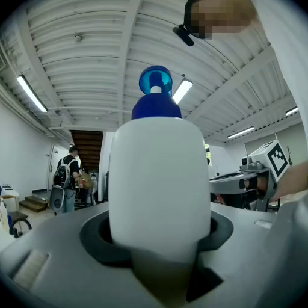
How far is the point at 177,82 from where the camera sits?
1448 millimetres

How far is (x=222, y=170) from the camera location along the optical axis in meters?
4.759

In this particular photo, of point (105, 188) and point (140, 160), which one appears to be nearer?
point (140, 160)

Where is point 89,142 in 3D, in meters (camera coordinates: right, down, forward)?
(-2.595, -0.466, 3.276)

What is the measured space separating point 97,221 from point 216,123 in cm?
382.6

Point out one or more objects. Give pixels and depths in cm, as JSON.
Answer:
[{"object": "bottle", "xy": [160, 175], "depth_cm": 5.9}]

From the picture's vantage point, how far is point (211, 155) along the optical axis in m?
5.369

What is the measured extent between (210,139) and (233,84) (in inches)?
127.61

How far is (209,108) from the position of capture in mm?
1937

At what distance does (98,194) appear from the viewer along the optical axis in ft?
7.976

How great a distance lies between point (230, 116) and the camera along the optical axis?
7.685 feet

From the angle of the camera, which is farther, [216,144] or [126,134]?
[216,144]

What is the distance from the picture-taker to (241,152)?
3.869 meters

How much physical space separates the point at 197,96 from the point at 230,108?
1205mm

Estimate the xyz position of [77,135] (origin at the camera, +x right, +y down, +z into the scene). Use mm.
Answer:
(-2939, -694, 2928)

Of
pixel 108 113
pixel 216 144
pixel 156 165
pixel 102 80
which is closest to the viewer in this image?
pixel 156 165

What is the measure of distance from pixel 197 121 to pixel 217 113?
28.71 inches

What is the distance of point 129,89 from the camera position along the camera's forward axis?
5.412 feet
